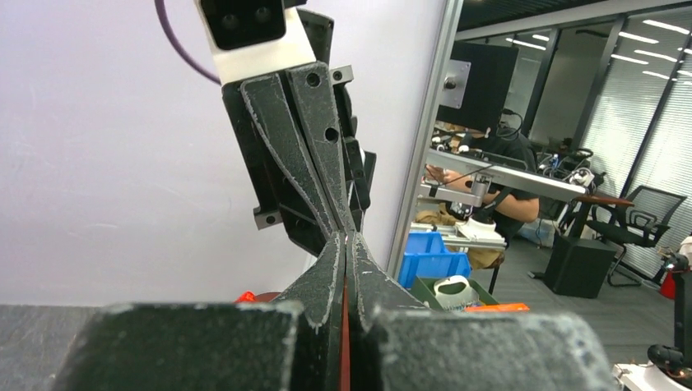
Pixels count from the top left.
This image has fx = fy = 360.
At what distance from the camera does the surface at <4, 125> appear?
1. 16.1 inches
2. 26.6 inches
2.
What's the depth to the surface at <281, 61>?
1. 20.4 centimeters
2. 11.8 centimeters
1.
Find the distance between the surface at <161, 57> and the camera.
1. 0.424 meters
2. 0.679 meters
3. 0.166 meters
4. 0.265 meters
2.
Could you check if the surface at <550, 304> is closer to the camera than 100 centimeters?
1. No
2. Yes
1.
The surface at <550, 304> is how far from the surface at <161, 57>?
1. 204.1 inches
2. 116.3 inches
2.
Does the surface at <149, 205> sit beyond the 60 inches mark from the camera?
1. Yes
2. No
2.
